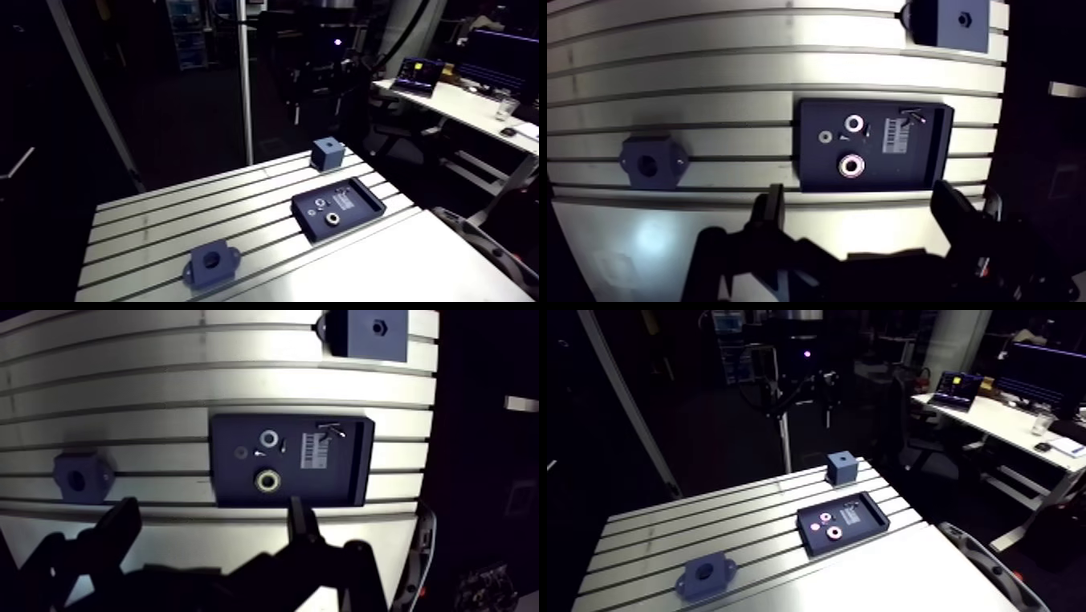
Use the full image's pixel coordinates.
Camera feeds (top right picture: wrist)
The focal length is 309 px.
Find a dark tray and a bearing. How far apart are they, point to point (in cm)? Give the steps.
Dark tray: pixel (925, 156), depth: about 43.1 cm
Bearing: pixel (852, 166), depth: about 43.1 cm
Difference across the image: about 11.2 cm
Depth difference = 43.1 - 43.1 = 0.0 cm
Distance = sqrt(difference across the image^2 + depth difference^2) = sqrt(11.2^2 + 0.0^2) = 11.2 cm
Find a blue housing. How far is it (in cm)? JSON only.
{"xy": [648, 163], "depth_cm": 41.7}
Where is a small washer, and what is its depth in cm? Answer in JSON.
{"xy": [825, 138], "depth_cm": 41.5}
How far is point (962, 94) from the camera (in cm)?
40.8
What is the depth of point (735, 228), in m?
0.46
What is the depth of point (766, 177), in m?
0.44
